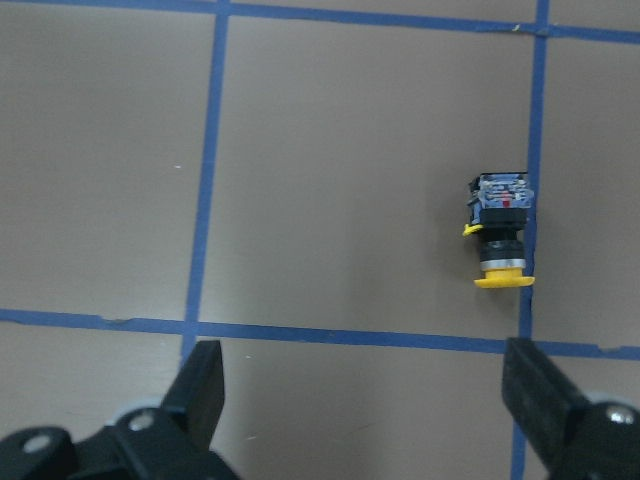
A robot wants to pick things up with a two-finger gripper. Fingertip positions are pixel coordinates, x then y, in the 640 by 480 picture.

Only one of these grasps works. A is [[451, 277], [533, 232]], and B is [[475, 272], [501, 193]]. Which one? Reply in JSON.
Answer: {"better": "A", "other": "too_narrow"}

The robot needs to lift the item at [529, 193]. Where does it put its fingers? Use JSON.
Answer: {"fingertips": [[446, 230], [530, 234]]}

